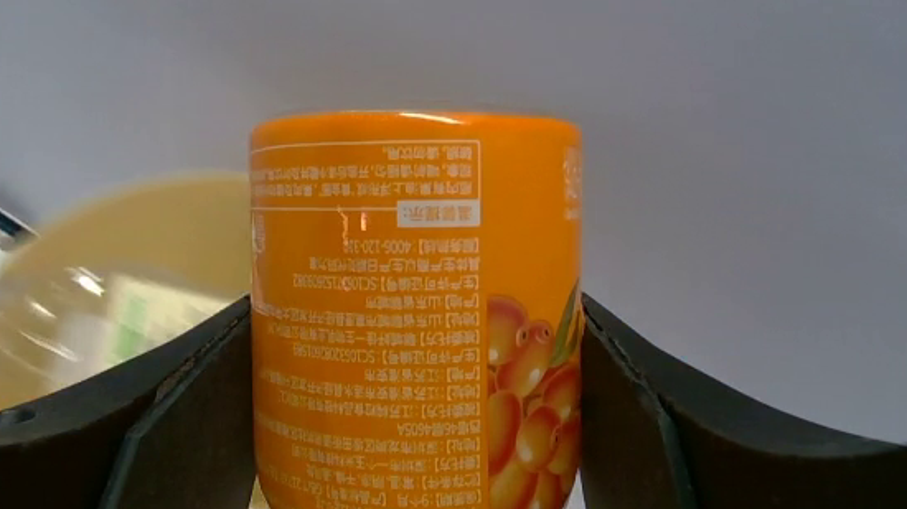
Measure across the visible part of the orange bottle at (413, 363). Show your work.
Physical size ≈ 5.7 cm
Endpoints: (253, 365), (579, 362)
Size in pixels = sqrt((579 - 253)^2 + (365 - 362)^2) = 326 px
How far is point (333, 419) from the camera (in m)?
0.099
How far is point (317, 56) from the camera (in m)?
0.361
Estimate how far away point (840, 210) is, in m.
0.262
